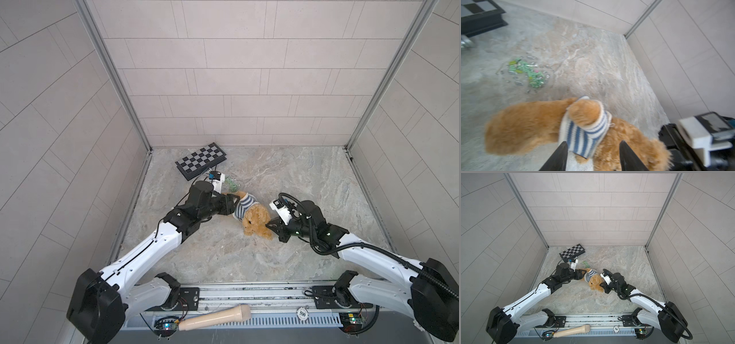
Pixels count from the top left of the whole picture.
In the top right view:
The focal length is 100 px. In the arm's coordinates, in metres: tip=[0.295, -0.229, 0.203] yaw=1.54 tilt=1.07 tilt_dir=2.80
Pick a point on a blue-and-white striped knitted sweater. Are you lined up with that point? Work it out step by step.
Blue-and-white striped knitted sweater: at (584, 133)
Where the gripper would land if lowered straight down: (570, 148)
Offset right in the picture ≈ 0.011 m
Offset up in the picture ≈ 0.017 m
Picture right, in the arm's axes = (cos(yaw), sin(yaw)) = (cos(1.54), sin(1.54)) = (0.031, 1.000)
Picture up, in the arm's axes = (-sin(yaw), cos(yaw)) = (-1.000, 0.031)
Move = offset right × picture right + offset up × picture up = 0.011 × (0.031, 1.000) + 0.017 × (-1.000, 0.031) = (-0.017, 0.012) m
Target = tip + move = (0.295, -0.229) + (-0.017, 0.012) = (0.278, -0.217) m
Distance to move = √((-0.017)² + 0.012²) = 0.021 m
Lined up (within 0.02 m)? 0.021 ≥ 0.02, so no
